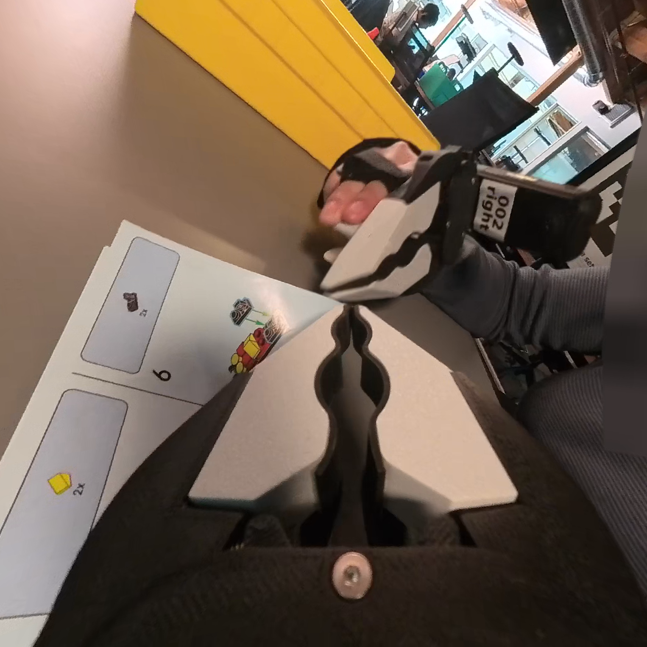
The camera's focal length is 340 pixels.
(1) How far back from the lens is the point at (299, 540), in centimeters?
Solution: 13.5 cm
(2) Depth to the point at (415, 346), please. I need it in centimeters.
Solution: 10.4 cm
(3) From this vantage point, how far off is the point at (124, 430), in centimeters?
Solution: 11.3 cm
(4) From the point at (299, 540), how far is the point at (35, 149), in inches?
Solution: 7.8 in
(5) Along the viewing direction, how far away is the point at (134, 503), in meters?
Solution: 0.065 m
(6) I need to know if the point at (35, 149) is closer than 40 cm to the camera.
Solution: yes
